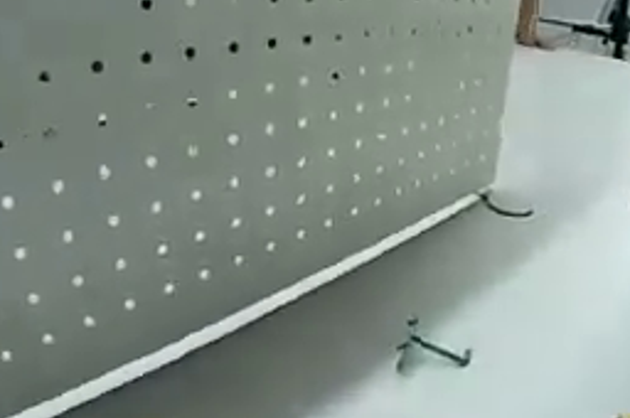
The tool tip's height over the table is 5.0 in.
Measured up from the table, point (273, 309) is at 0.0 in.
